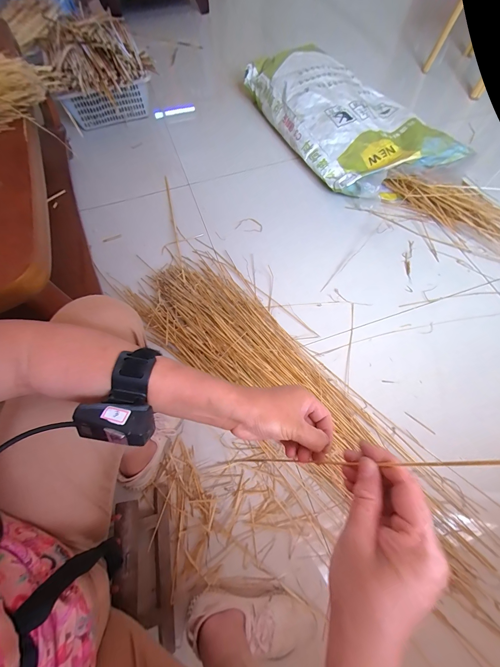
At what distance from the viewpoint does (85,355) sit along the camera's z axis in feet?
0.883

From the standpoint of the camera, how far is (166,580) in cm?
54.5

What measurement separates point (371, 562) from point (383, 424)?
0.579 m

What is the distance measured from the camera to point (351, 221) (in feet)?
3.384

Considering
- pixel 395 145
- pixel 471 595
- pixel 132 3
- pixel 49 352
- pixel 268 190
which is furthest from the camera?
pixel 132 3

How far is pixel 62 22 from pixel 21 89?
855 millimetres

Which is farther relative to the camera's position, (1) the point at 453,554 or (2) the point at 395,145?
(2) the point at 395,145

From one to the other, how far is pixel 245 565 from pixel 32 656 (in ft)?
1.411

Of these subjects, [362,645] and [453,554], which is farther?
[453,554]

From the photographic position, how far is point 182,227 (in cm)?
125.1

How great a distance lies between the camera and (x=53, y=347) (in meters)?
0.265

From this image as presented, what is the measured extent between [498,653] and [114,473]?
786mm

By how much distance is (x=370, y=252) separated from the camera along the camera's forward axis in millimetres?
893

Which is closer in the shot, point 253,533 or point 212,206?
point 253,533

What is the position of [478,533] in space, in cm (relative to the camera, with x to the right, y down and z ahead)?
(49.5, 43.2, 58.4)

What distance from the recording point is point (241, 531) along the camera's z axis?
1.941 feet

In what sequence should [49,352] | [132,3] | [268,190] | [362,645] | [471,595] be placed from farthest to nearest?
[132,3], [268,190], [471,595], [49,352], [362,645]

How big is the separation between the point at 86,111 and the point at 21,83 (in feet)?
2.353

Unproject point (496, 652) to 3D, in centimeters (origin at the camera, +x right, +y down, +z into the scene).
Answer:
(46.7, 60.2, 51.0)

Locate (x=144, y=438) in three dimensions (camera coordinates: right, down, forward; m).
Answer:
(-0.097, 0.096, 0.247)

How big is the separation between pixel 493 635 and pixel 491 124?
2119mm

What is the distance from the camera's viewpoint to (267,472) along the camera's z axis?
637mm

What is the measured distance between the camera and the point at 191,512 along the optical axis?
0.603 m
